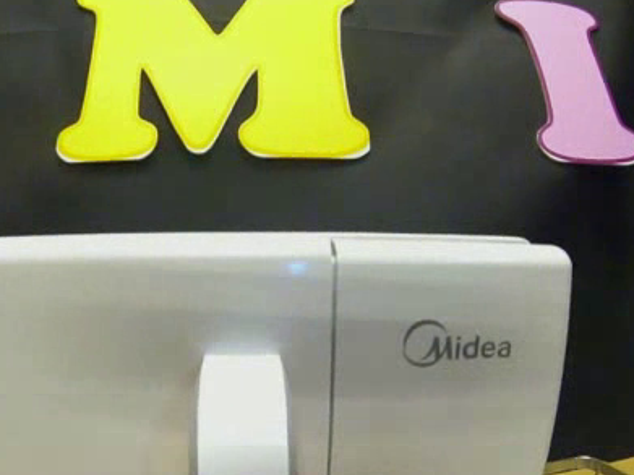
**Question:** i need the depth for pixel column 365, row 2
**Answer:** 563 mm

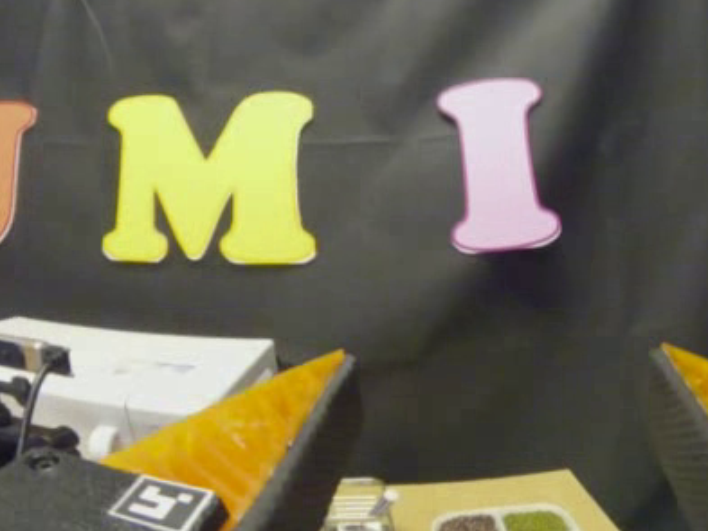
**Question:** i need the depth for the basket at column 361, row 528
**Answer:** 577 mm

